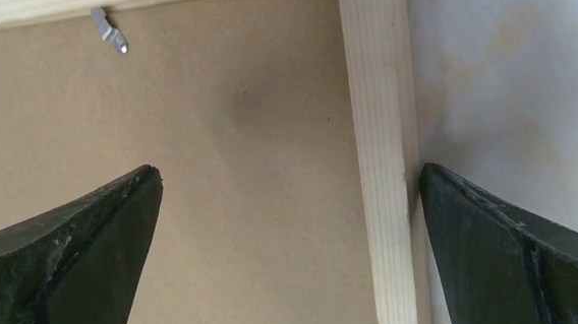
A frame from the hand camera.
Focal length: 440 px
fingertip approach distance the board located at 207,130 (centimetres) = 3.1
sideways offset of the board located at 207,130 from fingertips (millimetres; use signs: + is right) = -35
